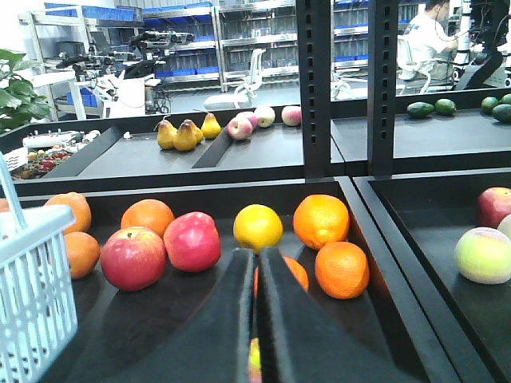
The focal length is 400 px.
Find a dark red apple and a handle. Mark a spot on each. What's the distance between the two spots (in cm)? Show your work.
Dark red apple: at (133, 254), depth ~ 57.0 cm
Handle: at (21, 223), depth ~ 39.2 cm
Offset across the image ~ 8.6 cm
Depth offset = 57.0 - 39.2 = 17.8 cm
Total distance = sqrt(offset across the image**2 + depth offset**2) = sqrt(8.6**2 + 17.8**2) = 19.8 cm
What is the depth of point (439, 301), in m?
0.431
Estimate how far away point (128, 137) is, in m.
1.528
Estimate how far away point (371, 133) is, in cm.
77.7
